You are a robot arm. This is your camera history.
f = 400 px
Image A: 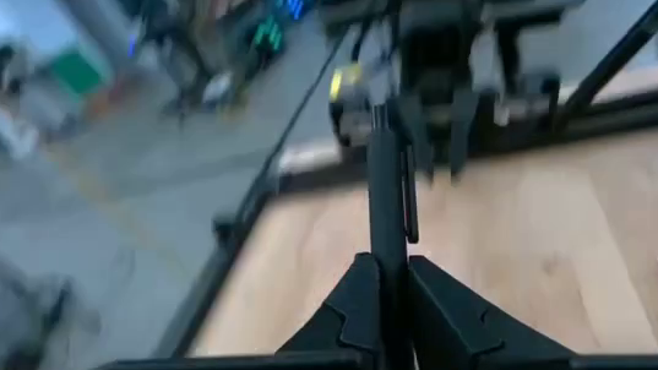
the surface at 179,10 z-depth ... 4.00 m
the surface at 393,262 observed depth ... 0.10 m
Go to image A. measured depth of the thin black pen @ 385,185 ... 0.11 m
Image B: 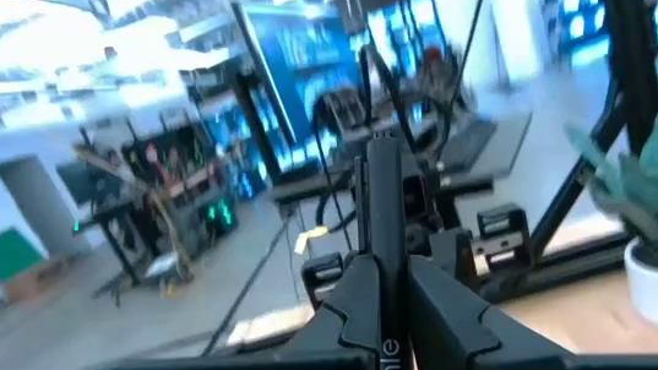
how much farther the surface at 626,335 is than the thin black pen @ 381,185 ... 0.32 m
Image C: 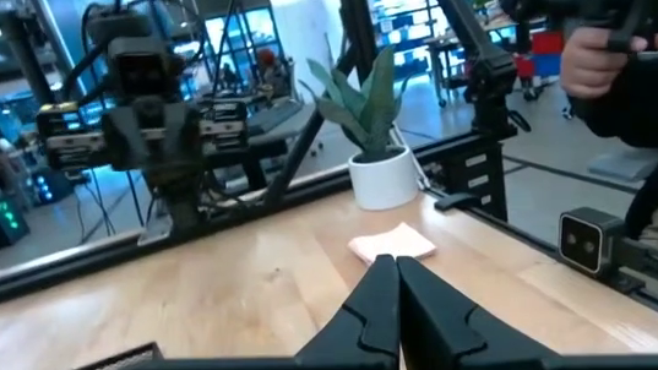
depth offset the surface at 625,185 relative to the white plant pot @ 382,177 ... 1.40 m
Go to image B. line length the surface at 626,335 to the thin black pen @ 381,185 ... 0.49 m
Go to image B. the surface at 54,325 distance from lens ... 4.20 m
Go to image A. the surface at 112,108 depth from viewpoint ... 5.76 m
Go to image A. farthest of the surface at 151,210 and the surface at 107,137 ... The surface at 107,137
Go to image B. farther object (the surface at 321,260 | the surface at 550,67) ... The surface at 550,67
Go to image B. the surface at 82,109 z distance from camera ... 4.78 m
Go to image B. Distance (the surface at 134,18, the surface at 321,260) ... 5.19 m
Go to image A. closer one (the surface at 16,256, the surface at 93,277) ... The surface at 93,277
